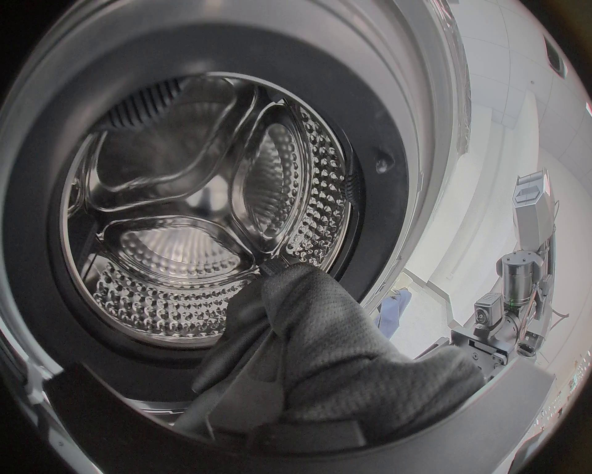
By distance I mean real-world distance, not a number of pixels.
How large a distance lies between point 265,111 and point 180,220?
0.919 ft

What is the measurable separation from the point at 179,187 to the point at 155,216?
3.12 inches

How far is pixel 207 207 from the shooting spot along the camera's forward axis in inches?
11.69

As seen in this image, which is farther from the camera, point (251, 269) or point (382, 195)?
point (251, 269)

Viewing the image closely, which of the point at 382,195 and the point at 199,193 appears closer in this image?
the point at 382,195

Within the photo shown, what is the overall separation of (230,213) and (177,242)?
0.138m

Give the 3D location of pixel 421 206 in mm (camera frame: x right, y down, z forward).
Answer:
(160, -37, 169)

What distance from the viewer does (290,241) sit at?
18.17 inches

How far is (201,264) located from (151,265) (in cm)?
11.9

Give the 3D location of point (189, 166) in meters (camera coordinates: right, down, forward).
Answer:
(-0.189, -0.124, 0.238)

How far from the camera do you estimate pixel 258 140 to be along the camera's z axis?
298mm

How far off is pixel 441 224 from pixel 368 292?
210.8cm

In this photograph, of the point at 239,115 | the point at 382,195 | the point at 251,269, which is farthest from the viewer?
the point at 251,269

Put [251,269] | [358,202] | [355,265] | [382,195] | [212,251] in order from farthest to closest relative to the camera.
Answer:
[251,269], [212,251], [355,265], [358,202], [382,195]

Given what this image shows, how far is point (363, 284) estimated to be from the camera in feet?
0.640

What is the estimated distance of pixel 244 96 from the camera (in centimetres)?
23.7

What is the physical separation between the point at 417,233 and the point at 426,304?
218.2 cm

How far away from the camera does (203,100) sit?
0.209 meters

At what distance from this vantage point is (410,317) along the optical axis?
1053 millimetres

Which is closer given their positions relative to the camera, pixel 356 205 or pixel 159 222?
pixel 356 205

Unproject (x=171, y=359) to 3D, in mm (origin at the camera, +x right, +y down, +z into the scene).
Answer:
(-148, 148, 129)

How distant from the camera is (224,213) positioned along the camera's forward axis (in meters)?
0.325

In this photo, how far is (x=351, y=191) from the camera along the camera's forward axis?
0.153m
